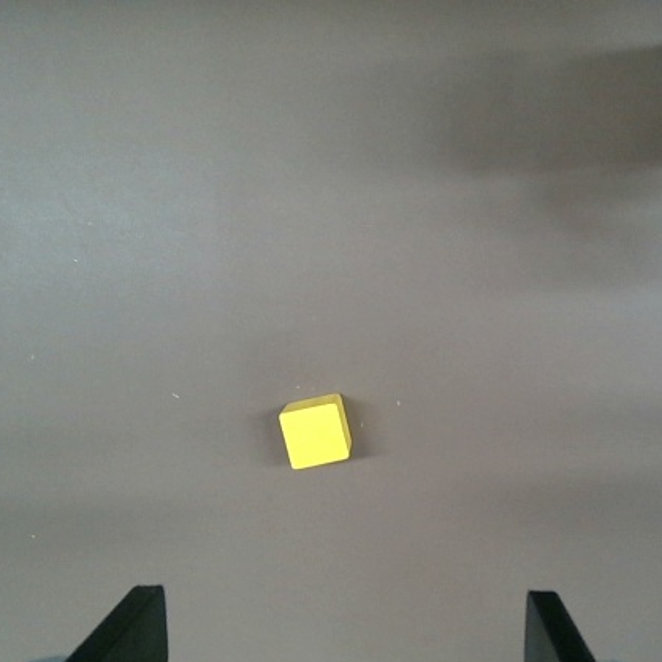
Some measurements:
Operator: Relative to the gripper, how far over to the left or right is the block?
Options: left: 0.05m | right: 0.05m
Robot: left: 0.05m
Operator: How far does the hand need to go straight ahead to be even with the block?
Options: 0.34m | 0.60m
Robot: 0.34m
